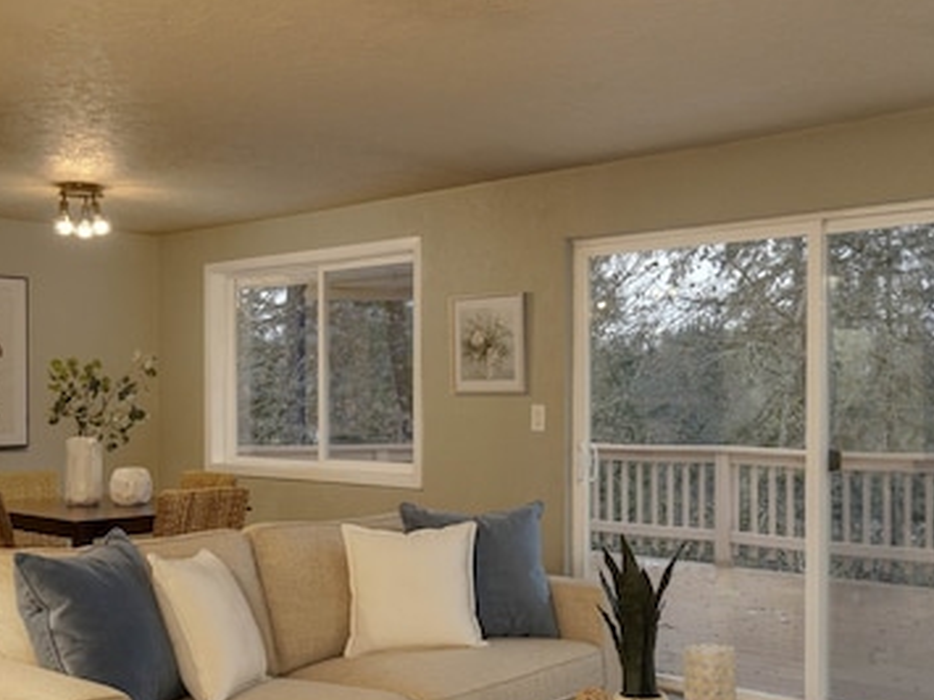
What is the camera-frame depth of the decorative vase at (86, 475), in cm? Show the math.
Edges: (84, 435), (83, 506)
True span across the line of sight ≈ 32.3 cm
Span in the image = √((84 − 83)² + (506 − 435)²) = 71 px
Focal length ≈ 1170 px
Distance = focal length × true span ÷ span in the image = 1170 × 32.3 ÷ 71 = 532.3 cm
